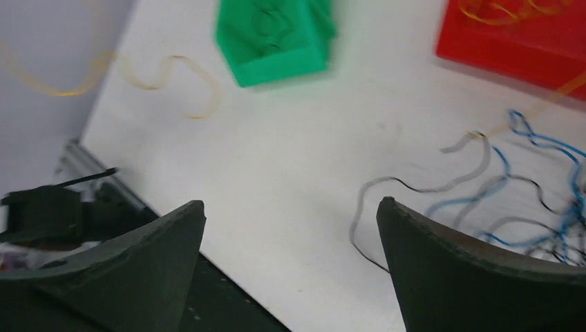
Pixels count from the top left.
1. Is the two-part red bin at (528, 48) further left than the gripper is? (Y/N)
N.
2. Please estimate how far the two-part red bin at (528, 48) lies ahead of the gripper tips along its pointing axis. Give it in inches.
4.6 inches or so.
